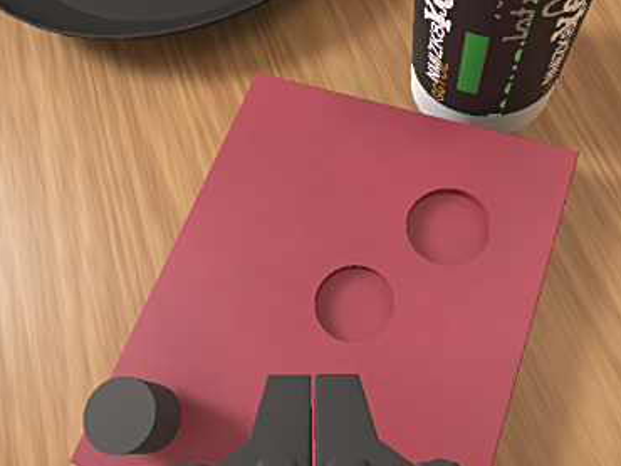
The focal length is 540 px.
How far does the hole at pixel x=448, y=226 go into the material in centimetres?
0.5 centimetres.

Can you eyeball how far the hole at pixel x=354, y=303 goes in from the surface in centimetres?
0.4 centimetres.

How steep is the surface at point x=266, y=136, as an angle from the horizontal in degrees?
0°.

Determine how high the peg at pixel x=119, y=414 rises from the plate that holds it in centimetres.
2.0 centimetres.

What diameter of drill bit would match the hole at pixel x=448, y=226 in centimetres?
2.9 centimetres.

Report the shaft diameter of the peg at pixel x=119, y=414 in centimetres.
2.2 centimetres.

